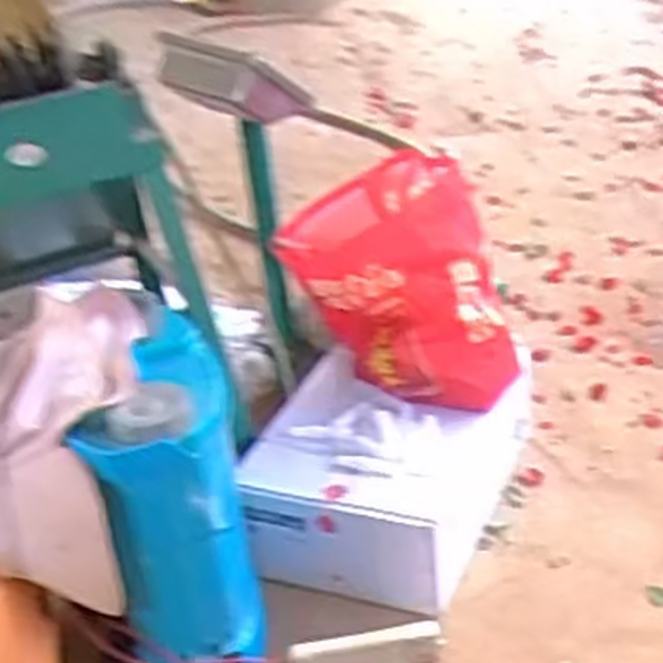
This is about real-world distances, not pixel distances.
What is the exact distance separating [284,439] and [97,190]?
47.0 cm

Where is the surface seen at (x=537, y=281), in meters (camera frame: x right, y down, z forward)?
(0.475, -0.115, 2.576)

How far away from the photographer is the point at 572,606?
1671 millimetres

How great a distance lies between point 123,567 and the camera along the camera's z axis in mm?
1461

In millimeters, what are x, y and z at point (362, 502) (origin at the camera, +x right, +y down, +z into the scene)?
(45, 253, 1653)

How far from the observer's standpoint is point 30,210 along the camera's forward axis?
5.686 ft

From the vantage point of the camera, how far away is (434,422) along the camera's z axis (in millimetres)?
1743

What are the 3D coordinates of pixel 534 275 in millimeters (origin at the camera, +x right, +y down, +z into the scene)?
(471, -131, 2598)

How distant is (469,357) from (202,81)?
0.585 m

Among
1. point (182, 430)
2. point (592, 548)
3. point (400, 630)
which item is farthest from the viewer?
point (592, 548)

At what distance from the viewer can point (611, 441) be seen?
2012 mm

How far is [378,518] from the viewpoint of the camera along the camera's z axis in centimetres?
163.2

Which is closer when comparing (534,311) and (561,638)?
(561,638)

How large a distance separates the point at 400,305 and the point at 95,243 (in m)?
0.515

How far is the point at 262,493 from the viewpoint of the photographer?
1700 millimetres

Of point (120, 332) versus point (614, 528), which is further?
point (614, 528)

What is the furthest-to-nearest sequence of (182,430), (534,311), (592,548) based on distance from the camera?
(534,311) → (592,548) → (182,430)

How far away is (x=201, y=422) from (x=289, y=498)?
0.345 m

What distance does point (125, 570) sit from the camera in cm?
146.5

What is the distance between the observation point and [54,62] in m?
1.557

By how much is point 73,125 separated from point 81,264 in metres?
0.453

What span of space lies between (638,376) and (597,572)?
1.847ft

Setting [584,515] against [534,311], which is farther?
[534,311]
